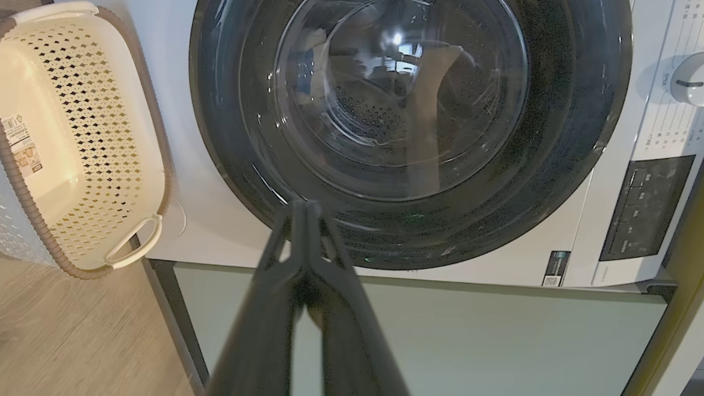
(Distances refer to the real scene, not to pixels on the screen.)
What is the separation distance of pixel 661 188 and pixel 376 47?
371 mm

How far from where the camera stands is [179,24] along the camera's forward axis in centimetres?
43.9

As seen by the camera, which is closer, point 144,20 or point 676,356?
point 144,20

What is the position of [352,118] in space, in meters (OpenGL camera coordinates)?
(0.000, 0.102, -0.495)

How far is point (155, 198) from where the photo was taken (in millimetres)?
525

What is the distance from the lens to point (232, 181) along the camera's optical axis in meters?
0.496

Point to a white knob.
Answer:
[698,79]

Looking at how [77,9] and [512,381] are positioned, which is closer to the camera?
[77,9]

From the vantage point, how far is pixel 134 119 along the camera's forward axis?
0.502m

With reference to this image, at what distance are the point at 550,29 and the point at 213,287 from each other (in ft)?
2.036

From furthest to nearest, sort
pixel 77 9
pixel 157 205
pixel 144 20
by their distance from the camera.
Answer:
pixel 157 205 → pixel 144 20 → pixel 77 9

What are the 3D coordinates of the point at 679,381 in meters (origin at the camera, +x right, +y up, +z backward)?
(0.457, -0.256, -0.595)

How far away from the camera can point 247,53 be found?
0.427 meters

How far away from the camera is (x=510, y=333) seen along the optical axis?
0.620 m

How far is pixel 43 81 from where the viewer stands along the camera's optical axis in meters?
0.457

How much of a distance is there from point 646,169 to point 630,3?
0.197 metres

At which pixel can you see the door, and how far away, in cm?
[410, 73], 45.9 cm

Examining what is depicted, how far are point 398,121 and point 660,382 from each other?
0.523 m

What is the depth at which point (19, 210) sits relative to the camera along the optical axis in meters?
0.329
